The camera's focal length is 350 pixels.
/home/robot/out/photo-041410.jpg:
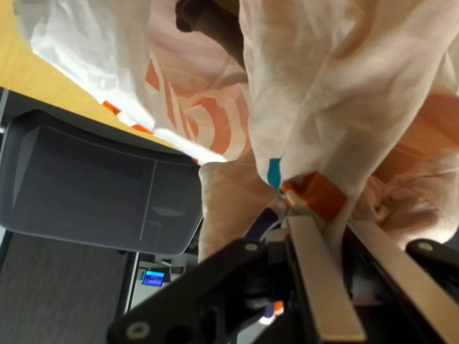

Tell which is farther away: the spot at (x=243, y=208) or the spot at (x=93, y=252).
spot at (x=93, y=252)
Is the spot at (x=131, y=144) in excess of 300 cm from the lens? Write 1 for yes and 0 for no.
0
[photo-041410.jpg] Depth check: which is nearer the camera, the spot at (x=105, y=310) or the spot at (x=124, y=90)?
spot at (x=124, y=90)
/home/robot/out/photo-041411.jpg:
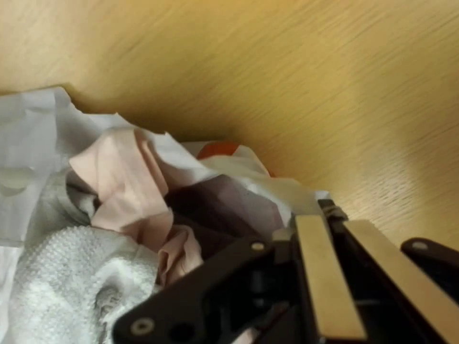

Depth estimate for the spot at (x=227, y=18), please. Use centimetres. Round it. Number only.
24
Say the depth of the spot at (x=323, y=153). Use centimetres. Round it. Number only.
28
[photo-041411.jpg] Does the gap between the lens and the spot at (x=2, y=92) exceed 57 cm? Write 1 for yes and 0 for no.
0
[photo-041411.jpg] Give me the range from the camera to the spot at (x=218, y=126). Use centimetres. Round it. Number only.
28
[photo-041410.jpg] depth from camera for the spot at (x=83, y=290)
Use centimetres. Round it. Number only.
288
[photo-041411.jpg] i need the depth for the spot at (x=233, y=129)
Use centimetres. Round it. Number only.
28
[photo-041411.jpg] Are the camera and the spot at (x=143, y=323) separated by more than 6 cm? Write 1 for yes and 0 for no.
1
